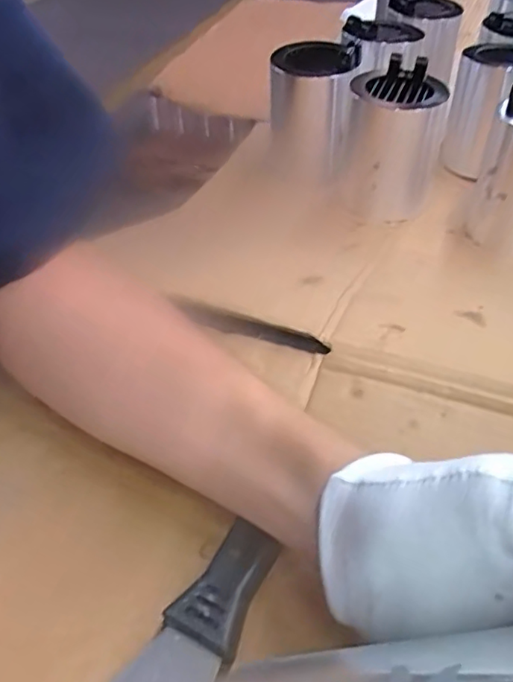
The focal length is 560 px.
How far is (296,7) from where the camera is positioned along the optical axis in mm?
2531

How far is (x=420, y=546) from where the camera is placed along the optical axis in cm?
15.4

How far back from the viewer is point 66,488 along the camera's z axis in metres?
0.278

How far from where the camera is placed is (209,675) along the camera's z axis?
0.210 m

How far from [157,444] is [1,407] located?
0.120 metres

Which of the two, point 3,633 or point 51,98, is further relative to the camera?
point 51,98

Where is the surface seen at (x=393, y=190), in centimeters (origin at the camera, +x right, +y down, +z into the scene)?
(12.6, -13.9, 50.4)

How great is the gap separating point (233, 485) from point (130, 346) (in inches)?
2.95

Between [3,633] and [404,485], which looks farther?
[3,633]

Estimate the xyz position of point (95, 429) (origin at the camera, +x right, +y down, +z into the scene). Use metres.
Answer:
(-0.077, 0.042, 0.276)

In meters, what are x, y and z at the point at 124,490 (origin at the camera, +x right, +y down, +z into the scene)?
(-0.063, 0.072, 0.274)

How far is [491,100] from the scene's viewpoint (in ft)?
1.720

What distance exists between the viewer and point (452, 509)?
14.5cm

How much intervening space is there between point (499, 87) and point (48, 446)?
49.4 cm

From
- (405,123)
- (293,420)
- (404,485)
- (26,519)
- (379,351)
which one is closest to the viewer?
(404,485)

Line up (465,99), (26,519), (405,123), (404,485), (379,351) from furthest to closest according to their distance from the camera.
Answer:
(465,99), (405,123), (379,351), (26,519), (404,485)

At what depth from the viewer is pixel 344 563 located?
18.3 cm

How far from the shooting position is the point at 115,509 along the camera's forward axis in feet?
0.877

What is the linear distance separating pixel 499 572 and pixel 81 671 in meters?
0.164

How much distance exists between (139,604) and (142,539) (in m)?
0.028

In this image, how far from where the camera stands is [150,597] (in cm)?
23.8

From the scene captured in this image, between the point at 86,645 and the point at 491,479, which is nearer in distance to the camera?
the point at 491,479

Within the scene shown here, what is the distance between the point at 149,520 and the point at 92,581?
0.109ft
